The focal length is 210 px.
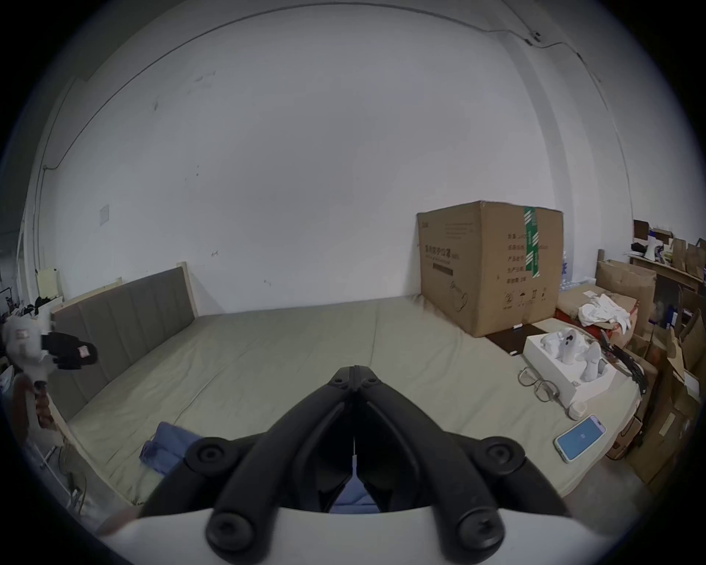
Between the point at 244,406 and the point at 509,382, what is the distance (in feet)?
2.349

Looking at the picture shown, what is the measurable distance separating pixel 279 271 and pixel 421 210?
0.915 m

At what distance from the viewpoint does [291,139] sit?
3.290 ft

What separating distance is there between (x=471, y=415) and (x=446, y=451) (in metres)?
0.470

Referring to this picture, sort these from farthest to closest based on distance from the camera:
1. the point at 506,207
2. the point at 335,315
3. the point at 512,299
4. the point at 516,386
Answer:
the point at 335,315 > the point at 512,299 > the point at 506,207 > the point at 516,386

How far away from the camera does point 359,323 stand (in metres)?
0.922

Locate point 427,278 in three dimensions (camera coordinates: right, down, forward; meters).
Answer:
(0.426, -0.024, 1.150)

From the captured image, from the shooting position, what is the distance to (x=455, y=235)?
0.782 m

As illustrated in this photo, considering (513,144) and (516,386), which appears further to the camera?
(513,144)

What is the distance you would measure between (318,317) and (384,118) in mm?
1225

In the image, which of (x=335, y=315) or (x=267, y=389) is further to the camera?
(x=335, y=315)

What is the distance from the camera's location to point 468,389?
44.4 cm

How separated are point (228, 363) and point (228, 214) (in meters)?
0.882

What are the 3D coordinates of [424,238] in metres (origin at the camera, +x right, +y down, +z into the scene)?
(0.403, -0.249, 1.122)

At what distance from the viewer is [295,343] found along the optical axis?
782 mm

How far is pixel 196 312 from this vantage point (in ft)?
3.824

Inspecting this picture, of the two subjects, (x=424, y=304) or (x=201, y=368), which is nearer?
(x=201, y=368)

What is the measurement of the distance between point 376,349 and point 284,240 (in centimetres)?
80.5

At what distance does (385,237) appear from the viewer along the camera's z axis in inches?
46.42

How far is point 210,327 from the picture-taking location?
0.965 meters

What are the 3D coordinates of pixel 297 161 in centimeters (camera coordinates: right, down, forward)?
(-31.6, -69.2, 104.0)

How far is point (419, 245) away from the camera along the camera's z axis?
3.945ft

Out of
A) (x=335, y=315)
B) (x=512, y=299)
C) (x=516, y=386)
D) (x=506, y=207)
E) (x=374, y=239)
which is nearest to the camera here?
(x=516, y=386)
